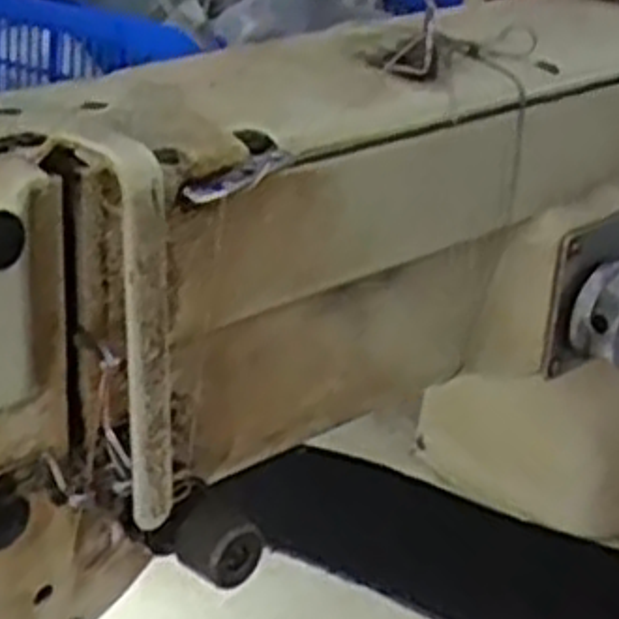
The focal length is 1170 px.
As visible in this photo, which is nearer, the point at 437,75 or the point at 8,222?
the point at 8,222

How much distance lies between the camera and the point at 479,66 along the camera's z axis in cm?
37.4

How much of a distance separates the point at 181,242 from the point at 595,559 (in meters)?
0.304

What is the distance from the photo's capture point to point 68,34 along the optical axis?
149.8cm

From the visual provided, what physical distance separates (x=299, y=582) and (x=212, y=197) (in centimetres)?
24.6

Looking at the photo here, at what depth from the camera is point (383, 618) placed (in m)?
0.478

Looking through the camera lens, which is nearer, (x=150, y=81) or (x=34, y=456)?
(x=34, y=456)

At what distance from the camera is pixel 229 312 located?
1.045 feet

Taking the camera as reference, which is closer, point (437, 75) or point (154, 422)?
point (154, 422)

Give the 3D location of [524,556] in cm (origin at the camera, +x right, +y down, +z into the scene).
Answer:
(9.4, 10.8, 52.7)

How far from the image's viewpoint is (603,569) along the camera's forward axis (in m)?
0.522

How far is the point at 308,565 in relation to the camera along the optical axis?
0.506 m

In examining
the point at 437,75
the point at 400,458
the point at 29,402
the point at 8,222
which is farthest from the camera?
the point at 400,458

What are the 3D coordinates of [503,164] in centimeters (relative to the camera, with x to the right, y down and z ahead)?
(6.4, -4.8, 38.3)

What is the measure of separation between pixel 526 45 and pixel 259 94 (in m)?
0.104

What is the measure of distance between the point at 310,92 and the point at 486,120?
6.1cm

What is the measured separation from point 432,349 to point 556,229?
0.060 metres

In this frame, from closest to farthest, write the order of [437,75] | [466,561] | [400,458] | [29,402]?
[29,402], [437,75], [466,561], [400,458]

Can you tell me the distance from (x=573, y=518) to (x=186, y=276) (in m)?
0.304

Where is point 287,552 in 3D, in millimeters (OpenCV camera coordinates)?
(-9, 104, 513)

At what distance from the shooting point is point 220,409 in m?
0.341

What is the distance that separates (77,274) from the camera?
29.3 centimetres

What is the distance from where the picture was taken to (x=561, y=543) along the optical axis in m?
0.531
